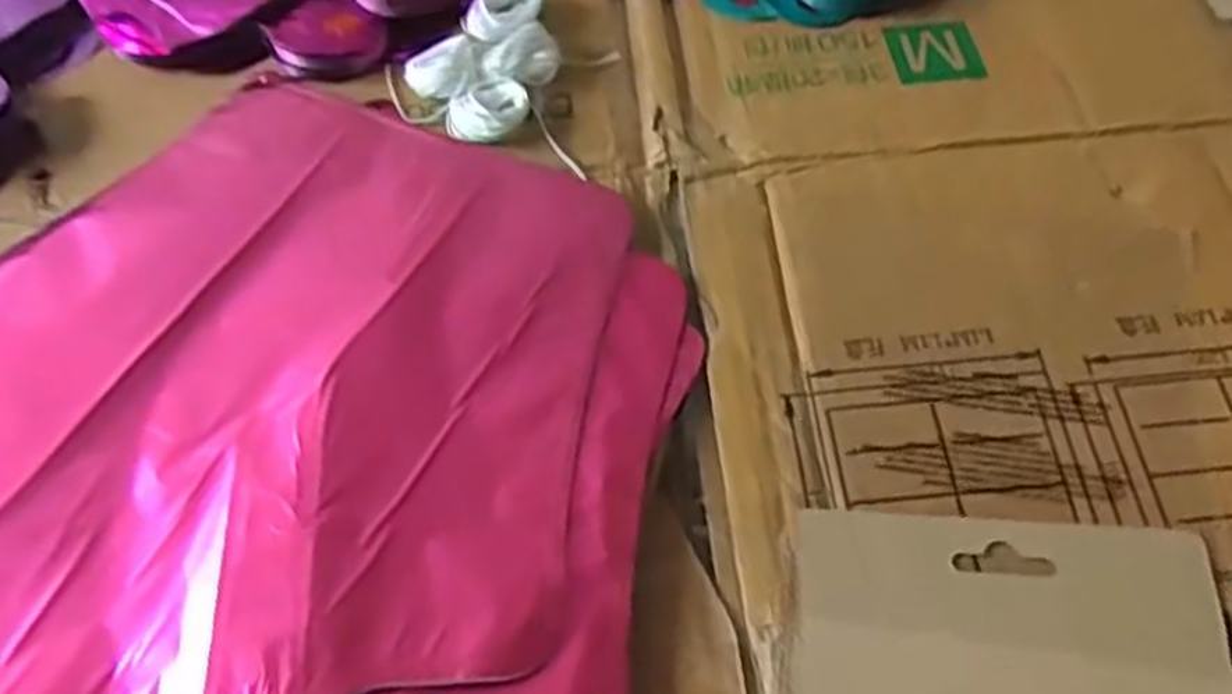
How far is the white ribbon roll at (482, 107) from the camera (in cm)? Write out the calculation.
Edge pixels: (446, 110), (530, 110)
Physical size ≈ 3.1 cm
Size in pixels = 530 - 446 = 84 px
Focal length ≈ 1000 px
Distance from the camera = focal length × physical size / size in pixels = 1000 × 3.1 / 84 = 36.9 cm
